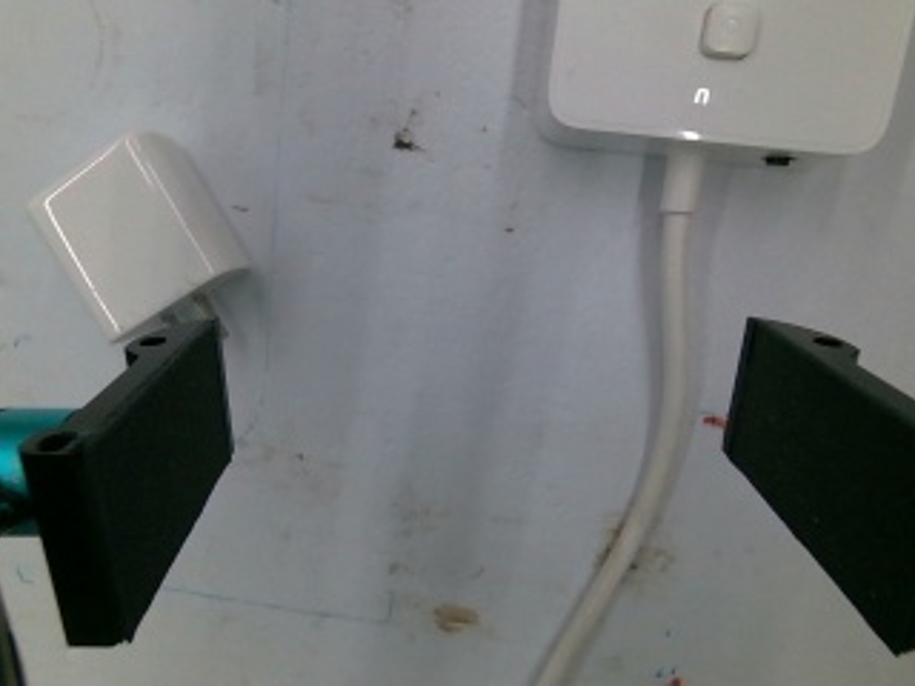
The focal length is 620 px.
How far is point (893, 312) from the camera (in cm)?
19.0
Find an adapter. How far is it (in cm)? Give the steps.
Position in the image: (138, 230)
Endpoints: (93, 158), (181, 299)
Span in the image = √((181 - 93)² + (299 - 158)²) = 166 px
Physical span ≈ 4.7 cm
Distance = focal length × physical span / span in the image = 620 × 4.7 / 166 = 17.6 cm
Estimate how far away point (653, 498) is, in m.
0.203
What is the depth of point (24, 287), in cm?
21.6
